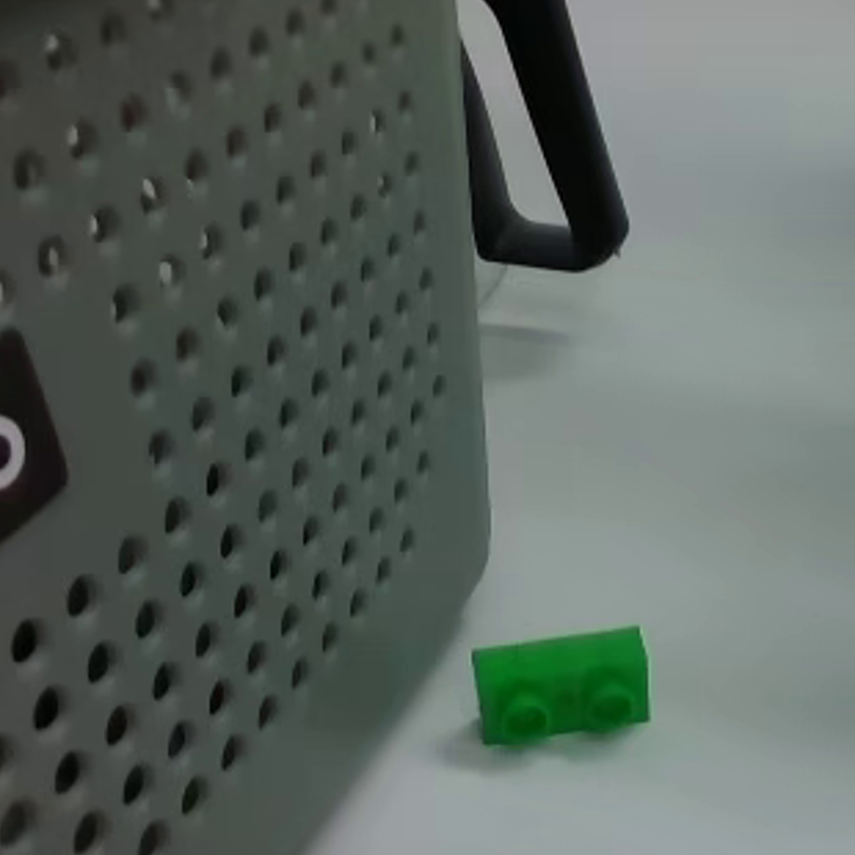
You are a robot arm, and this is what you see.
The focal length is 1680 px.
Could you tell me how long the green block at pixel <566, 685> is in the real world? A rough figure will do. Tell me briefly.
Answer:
Approximately 0.03 metres.
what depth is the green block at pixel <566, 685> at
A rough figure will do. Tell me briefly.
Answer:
Somewhere near 0.30 metres.
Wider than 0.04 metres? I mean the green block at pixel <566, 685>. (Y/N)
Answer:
N
